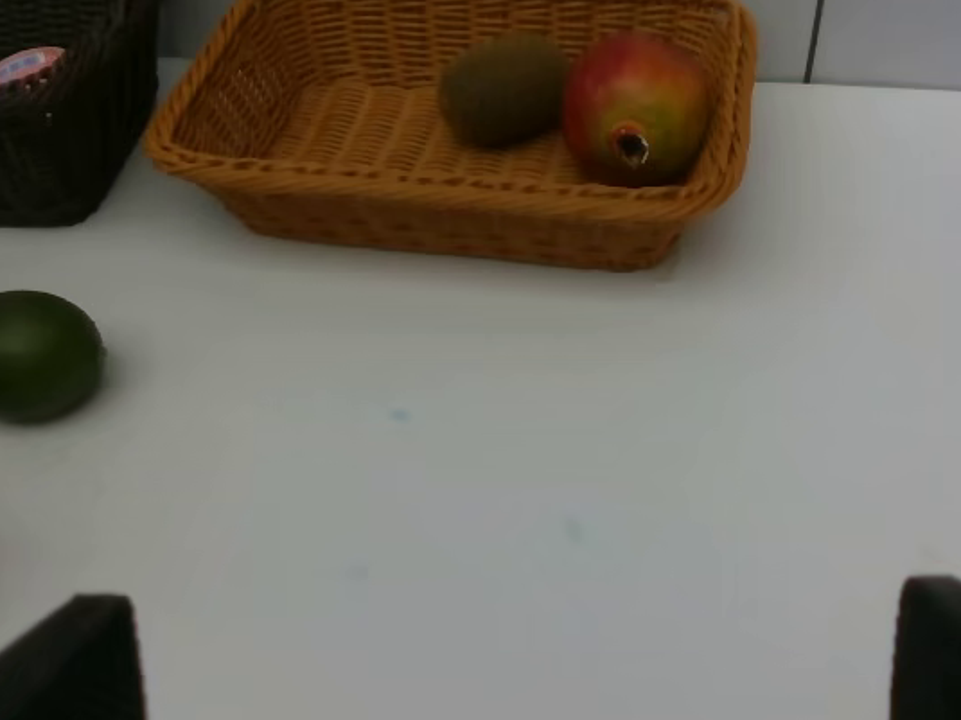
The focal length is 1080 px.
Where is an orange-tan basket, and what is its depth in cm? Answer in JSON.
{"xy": [446, 225], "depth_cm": 54.6}
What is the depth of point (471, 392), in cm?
50.8
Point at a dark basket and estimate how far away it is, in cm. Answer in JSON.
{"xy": [17, 124], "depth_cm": 54.4}
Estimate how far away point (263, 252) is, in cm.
59.1
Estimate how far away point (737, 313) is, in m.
0.528
